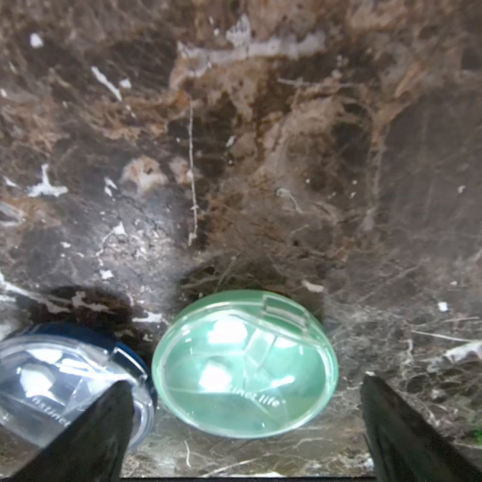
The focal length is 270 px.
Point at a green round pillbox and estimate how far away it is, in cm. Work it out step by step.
Pixel: (245, 362)
Edge pixels: (152, 364), (336, 364)
Apparent span = 336 - 152 = 184 px
Actual span ≈ 7.2 cm
Depth = focal length × actual span / apparent span = 270 × 7.2 / 184 = 10.6 cm
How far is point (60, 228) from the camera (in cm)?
10.3
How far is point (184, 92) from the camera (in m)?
0.083
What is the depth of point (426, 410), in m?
0.147
